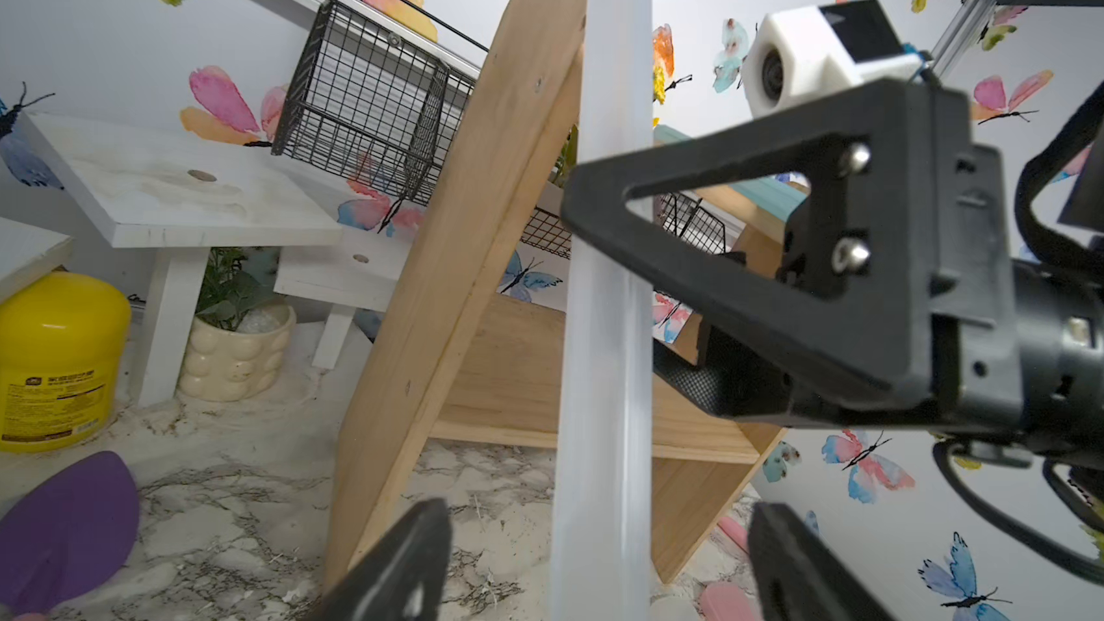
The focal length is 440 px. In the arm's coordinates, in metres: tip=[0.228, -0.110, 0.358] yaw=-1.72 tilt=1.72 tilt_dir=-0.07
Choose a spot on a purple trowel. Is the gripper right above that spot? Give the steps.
Purple trowel: pixel (79, 529)
Spot straight below the gripper: below the picture
Error right in the picture ~ -0.242 m
Error up in the picture ~ 0.173 m
Picture right, in the arm's axes = (cos(yaw), sin(yaw)) = (cos(-1.72), sin(-1.72)) = (-0.149, -0.989)
Picture up, in the arm's axes = (-sin(yaw), cos(yaw)) = (0.989, -0.149)
Move = error right * picture right + error up * picture up = -0.242 * (-0.149, -0.989) + 0.173 * (0.989, -0.149) = (0.207, 0.214) m
Target = tip + move = (0.228, -0.110) + (0.207, 0.214) = (0.435, 0.104) m
Length of the move = sqrt(0.207**2 + 0.214**2) = 0.298 m
Lined up (within 0.02 m)? 0.298 >= 0.02, so no
